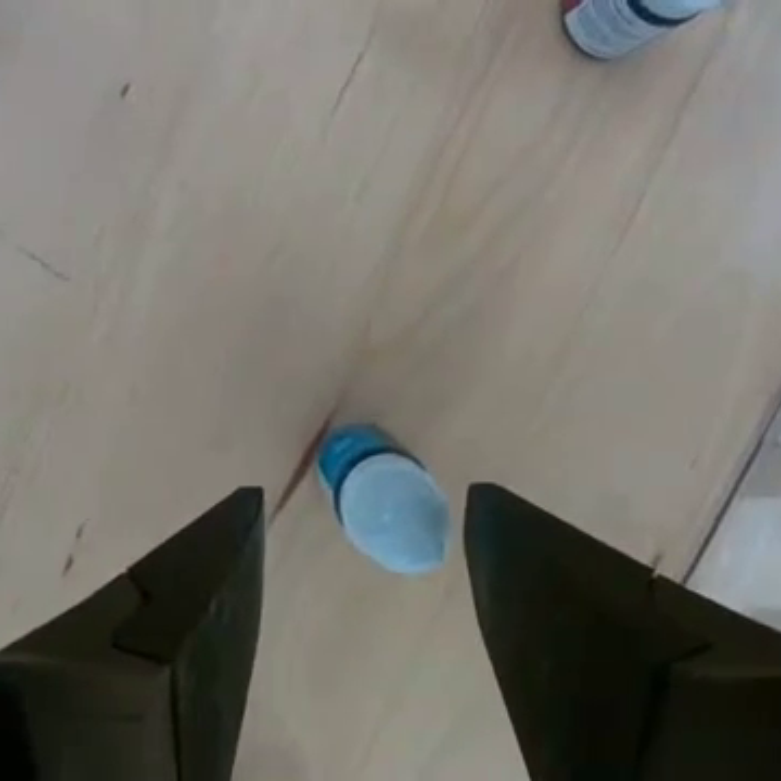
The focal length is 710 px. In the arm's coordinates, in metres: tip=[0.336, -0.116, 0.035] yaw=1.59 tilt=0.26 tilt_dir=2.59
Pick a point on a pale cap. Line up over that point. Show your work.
Pale cap: at (380, 502)
Spot straight below the gripper: (372, 521)
Error right in the picture ≈ 0.001 m
Error up in the picture ≈ 0.003 m
Picture right, in the arm's axes = (cos(yaw), sin(yaw)) = (cos(1.59), sin(1.59)) = (-0.019, 1.000)
Picture up, in the arm's axes = (-sin(yaw), cos(yaw)) = (-1.000, -0.019)
Move = error right * picture right + error up * picture up = 0.001 * (-0.019, 1.000) + 0.003 * (-1.000, -0.019) = (-0.003, 0.001) m
Target = tip + move = (0.336, -0.116) + (-0.003, 0.001) = (0.333, -0.115) m
Distance to move = sqrt((-0.003)^2 + 0.001^2) = 0.003 m
Lined up already (within 0.02 m)? 0.003 < 0.02, so yes
